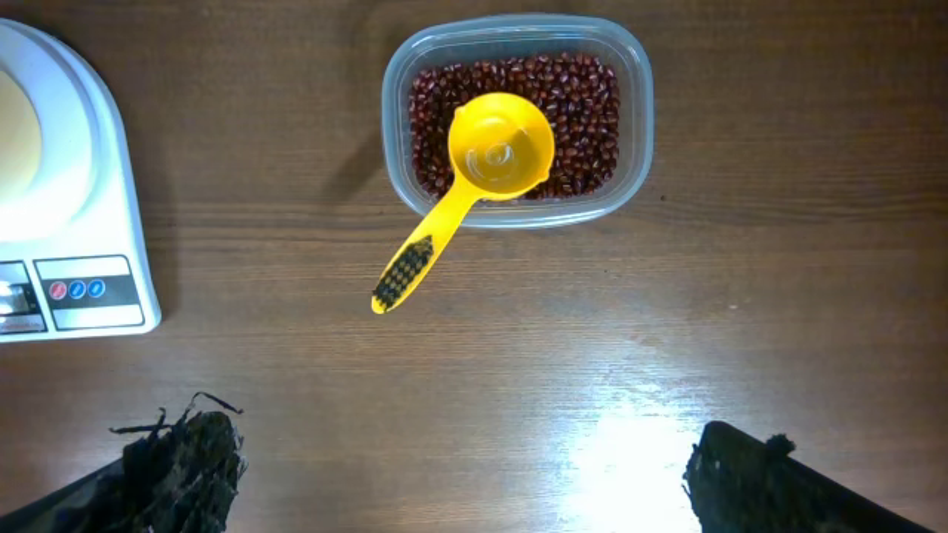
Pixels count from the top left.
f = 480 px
Query: Question for the scene: gripper goes 20 inches ahead in its facing direction — is the scale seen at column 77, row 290 still beyond it?
Result: No
Query: How far off are the gripper fingertips from the yellow scoop seen at column 501, row 132?
Result: Approx. 9.2 inches
Query: What advance is still needed to bring the fingertips level with the bowl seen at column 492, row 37?
Result: Approx. 9.4 inches
Query: What two moves in the plane perpendicular to the gripper's axis would put the TCP in line with the bowl?
Result: Right: 0.5 inches; up: 3.0 inches
Query: Figure out whether the scale lies left or right of the hand.
Result: Left
